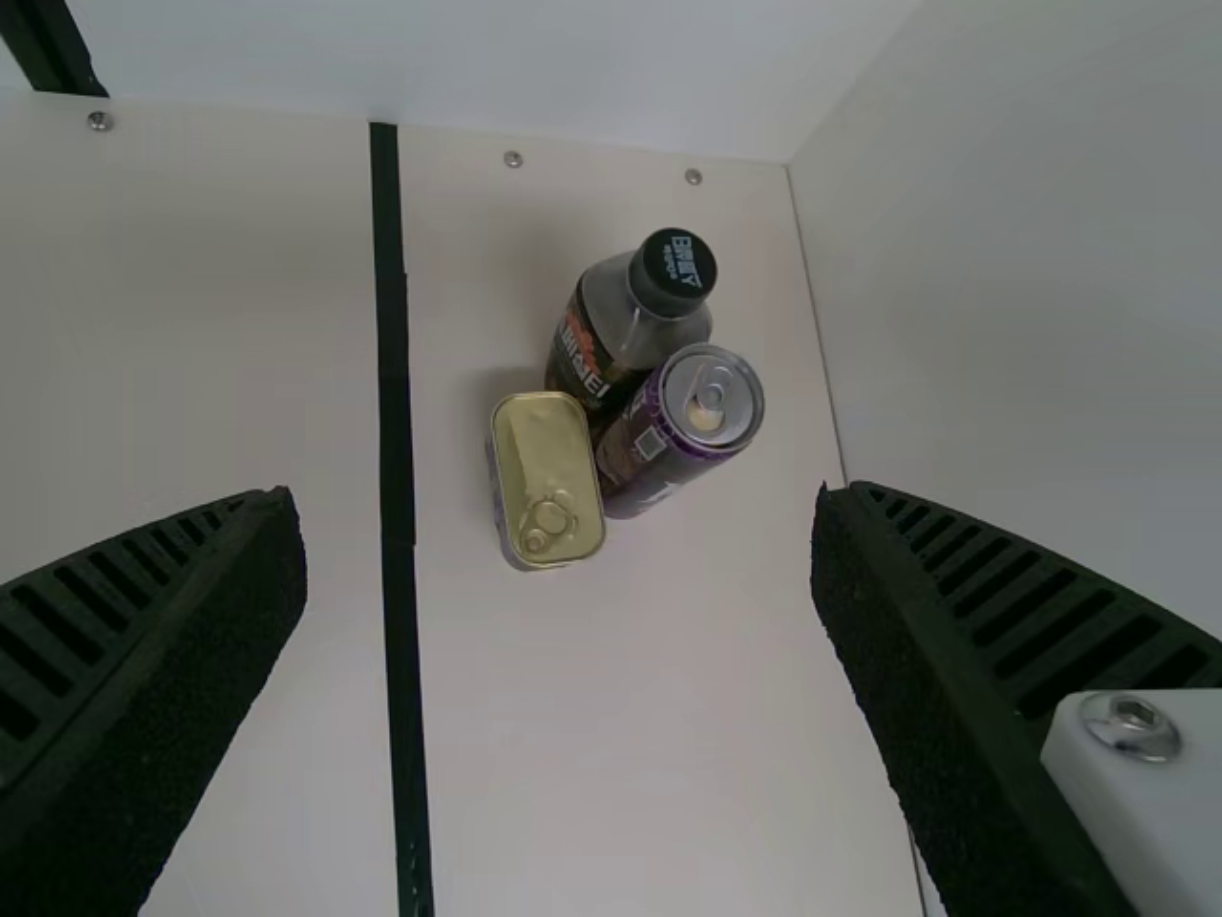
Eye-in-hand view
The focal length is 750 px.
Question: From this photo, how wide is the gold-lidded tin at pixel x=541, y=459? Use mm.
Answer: 58 mm

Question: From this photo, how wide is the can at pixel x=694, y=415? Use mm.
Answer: 52 mm

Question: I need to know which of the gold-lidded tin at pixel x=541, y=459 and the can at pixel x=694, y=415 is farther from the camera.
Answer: The gold-lidded tin

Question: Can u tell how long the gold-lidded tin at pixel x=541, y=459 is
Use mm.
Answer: 99 mm

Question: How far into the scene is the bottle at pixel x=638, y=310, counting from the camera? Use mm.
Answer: 369 mm

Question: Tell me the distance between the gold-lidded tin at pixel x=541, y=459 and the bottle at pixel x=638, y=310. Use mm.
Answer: 109 mm

